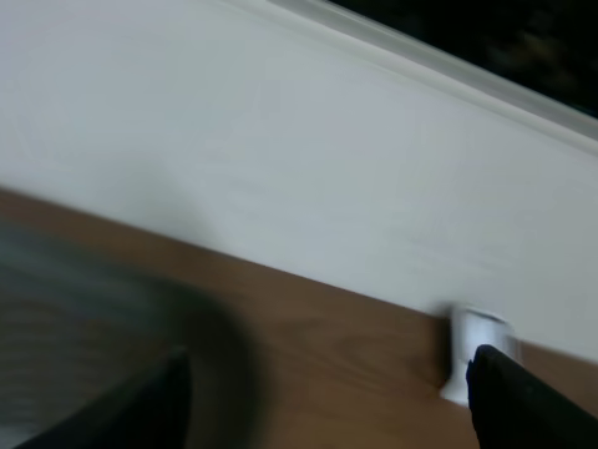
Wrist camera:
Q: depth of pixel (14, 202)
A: From the lens, pixel (14, 202) is about 59.8 centimetres away.
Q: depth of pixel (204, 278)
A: From the lens, pixel (204, 278) is about 61.1 centimetres away.
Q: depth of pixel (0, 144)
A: From the lens, pixel (0, 144) is about 55.9 centimetres away.
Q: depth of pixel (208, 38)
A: From the lens, pixel (208, 38) is about 44.0 centimetres away.
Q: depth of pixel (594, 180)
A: From the lens, pixel (594, 180) is about 48.4 centimetres away.
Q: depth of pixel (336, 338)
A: From the lens, pixel (336, 338) is about 60.5 centimetres away.
